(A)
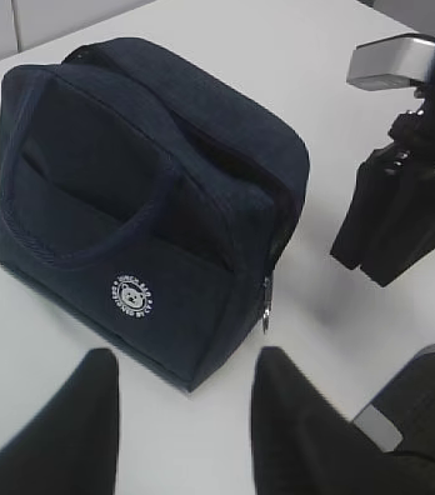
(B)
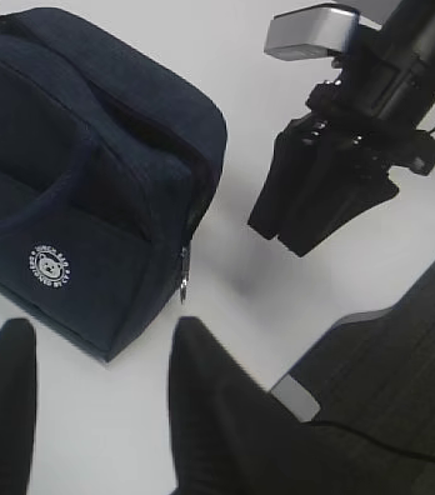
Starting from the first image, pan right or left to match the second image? right
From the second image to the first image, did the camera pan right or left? left
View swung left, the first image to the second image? no
